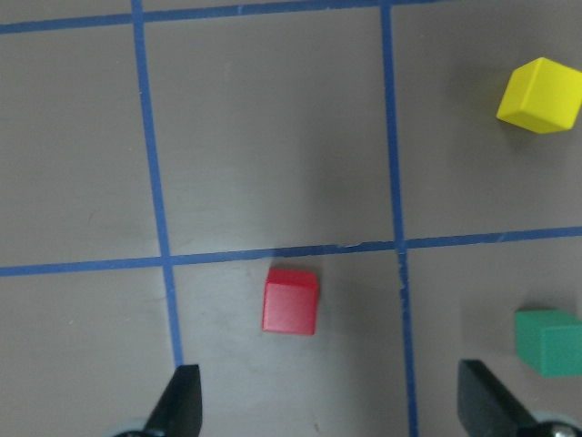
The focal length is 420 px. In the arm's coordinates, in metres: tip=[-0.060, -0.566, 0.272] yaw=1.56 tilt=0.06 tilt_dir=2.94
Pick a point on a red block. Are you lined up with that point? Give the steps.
Red block: pixel (292, 290)
Where the gripper would land: (304, 263)
Gap right in the picture ≈ -0.013 m
Gap up in the picture ≈ -0.017 m
Picture right, in the arm's axes = (cos(yaw), sin(yaw)) = (cos(1.56), sin(1.56)) = (0.011, 1.000)
Picture up, in the arm's axes = (-sin(yaw), cos(yaw)) = (-1.000, 0.011)
Move = gap right × picture right + gap up × picture up = -0.013 × (0.011, 1.000) + (-0.017) × (-1.000, 0.011) = (0.017, -0.013) m
New position = tip + move = (-0.060, -0.566) + (0.017, -0.013) = (-0.043, -0.579) m
Distance to move = √(0.017² + (-0.013)²) = 0.021 m
Lined up (within 0.02 m)? 0.021 ≥ 0.02, so no
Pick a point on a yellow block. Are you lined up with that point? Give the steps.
Yellow block: pixel (542, 97)
Where the gripper would land: (304, 263)
Gap right in the picture ≈ 0.207 m
Gap up in the picture ≈ 0.150 m
Picture right, in the arm's axes = (cos(yaw), sin(yaw)) = (cos(1.56), sin(1.56)) = (0.011, 1.000)
Picture up, in the arm's axes = (-sin(yaw), cos(yaw)) = (-1.000, 0.011)
Move = gap right × picture right + gap up × picture up = 0.207 × (0.011, 1.000) + 0.150 × (-1.000, 0.011) = (-0.148, 0.209) m
New position = tip + move = (-0.060, -0.566) + (-0.148, 0.209) = (-0.208, -0.357) m
Distance to move = √((-0.148)² + 0.209²) = 0.256 m
Lined up (within 0.02 m)? 0.256 ≥ 0.02, so no
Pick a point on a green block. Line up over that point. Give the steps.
Green block: pixel (548, 336)
Where the gripper would land: (304, 263)
Gap right in the picture ≈ 0.222 m
Gap up in the picture ≈ -0.064 m
Picture right, in the arm's axes = (cos(yaw), sin(yaw)) = (cos(1.56), sin(1.56)) = (0.011, 1.000)
Picture up, in the arm's axes = (-sin(yaw), cos(yaw)) = (-1.000, 0.011)
Move = gap right × picture right + gap up × picture up = 0.222 × (0.011, 1.000) + (-0.064) × (-1.000, 0.011) = (0.066, 0.221) m
New position = tip + move = (-0.060, -0.566) + (0.066, 0.221) = (0.006, -0.345) m
Distance to move = √(0.066² + 0.221²) = 0.231 m
Lined up to begin with (within 0.02 m)? 0.231 ≥ 0.02, so no
